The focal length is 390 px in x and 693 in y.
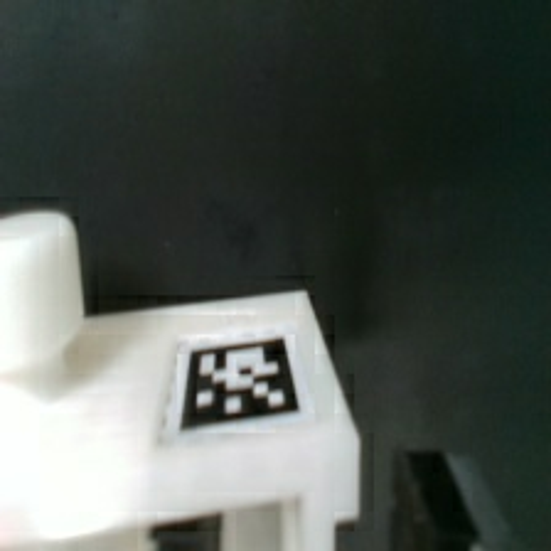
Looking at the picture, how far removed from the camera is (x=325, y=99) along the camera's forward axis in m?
0.092

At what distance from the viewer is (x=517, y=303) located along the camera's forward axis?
107 mm

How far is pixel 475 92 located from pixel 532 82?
0.015 m

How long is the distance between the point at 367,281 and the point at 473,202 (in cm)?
3.0

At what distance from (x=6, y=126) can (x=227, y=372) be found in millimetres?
61

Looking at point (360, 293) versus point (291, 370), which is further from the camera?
point (360, 293)

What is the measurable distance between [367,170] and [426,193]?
0.016 metres

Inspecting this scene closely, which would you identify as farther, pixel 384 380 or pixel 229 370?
pixel 384 380

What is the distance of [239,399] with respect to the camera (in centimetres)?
6.2

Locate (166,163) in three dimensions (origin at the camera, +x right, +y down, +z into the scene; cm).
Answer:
(-2.6, -1.4, 9.0)

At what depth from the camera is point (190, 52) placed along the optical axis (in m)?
0.087

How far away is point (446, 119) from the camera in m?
0.097

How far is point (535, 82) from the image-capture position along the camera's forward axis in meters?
0.098

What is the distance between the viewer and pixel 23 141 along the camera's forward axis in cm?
8.6

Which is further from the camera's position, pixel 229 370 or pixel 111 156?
pixel 111 156

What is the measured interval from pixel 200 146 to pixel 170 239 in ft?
0.047

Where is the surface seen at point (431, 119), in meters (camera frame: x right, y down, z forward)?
(0.038, -0.021, 0.096)

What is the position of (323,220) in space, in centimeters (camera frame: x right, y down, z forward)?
(1.1, -0.7, 9.7)

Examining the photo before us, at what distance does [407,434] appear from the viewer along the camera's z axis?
0.109m

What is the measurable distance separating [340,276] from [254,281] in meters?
0.022

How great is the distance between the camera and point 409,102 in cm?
9.5
